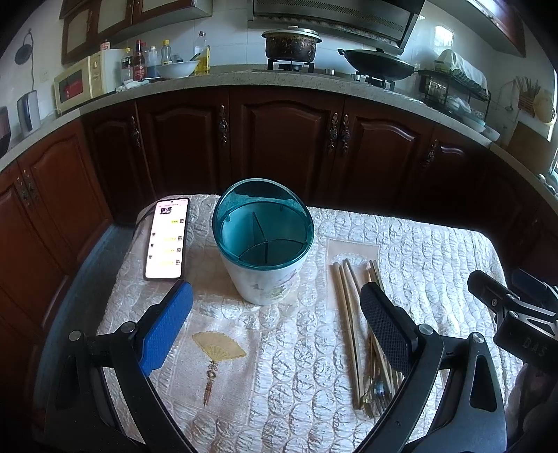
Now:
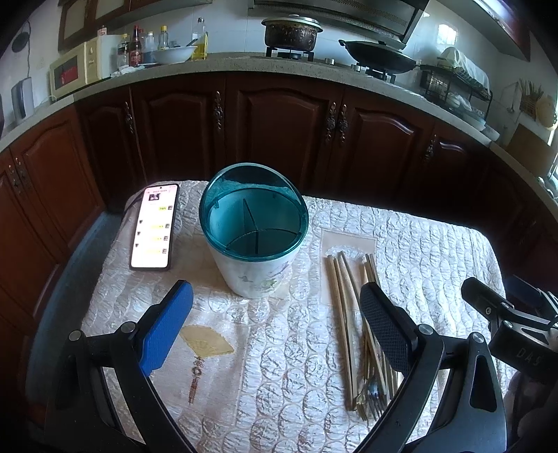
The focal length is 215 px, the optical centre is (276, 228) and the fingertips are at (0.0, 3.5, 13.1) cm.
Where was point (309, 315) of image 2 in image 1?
[317, 319]
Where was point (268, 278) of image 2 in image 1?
[277, 286]
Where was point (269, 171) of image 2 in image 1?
[275, 185]
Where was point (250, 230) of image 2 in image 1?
[260, 241]
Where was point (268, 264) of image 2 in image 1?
[277, 273]
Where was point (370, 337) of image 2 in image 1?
[375, 339]
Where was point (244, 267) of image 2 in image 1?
[255, 275]
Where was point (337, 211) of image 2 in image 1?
[341, 221]
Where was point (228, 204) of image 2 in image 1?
[239, 217]
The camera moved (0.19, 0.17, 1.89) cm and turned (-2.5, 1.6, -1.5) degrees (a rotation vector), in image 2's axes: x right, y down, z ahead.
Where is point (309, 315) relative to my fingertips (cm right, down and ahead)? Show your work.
Match in image 1: (317, 319)
Lens distortion: small
With the camera's turn undone = (317, 319) rotated by (2.5, -1.6, 1.5) degrees = (308, 309)
Disparity in y = 309 - 315 = -6 px, too small to triangulate
Depth by eye ~ 27.3 cm
Right of the camera ~ 4.6 cm
Down from the camera ~ 11.8 cm
Offset = (right, down, depth) - fingertips = (4.6, 11.8, 27.3) - (0.0, 3.5, 13.1) = (4.6, 8.3, 14.2) cm
Between the fingers? no
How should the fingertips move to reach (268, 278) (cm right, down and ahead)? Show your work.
Match in image 1: (277, 286)
Lens distortion: small
With the camera's turn undone = (277, 286) rotated by (2.5, -1.6, 1.5) degrees = (270, 276)
Disparity in x = 270 - 268 = 2 px, too small to triangulate
Depth by eye ~ 23.7 cm
Right of the camera ~ -0.9 cm
Down from the camera ~ 5.7 cm
Offset = (right, down, depth) - fingertips = (-0.9, 5.7, 23.7) - (0.0, 3.5, 13.1) = (-0.9, 2.2, 10.6) cm
Between the fingers? no
